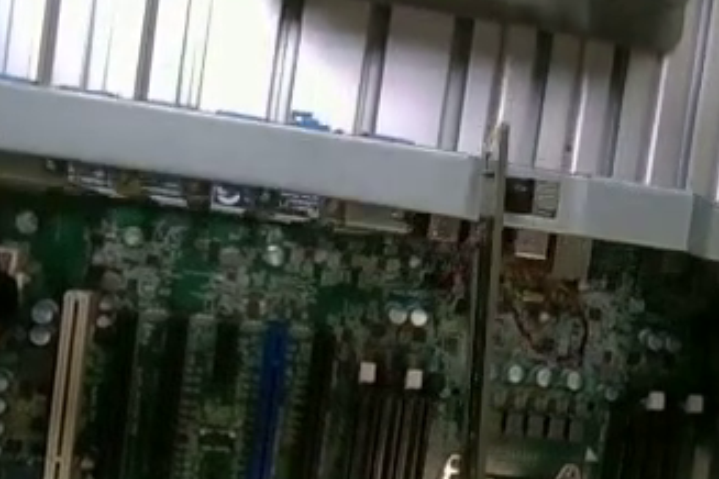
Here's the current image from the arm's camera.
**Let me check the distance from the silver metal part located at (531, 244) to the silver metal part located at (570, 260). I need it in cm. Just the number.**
1.9

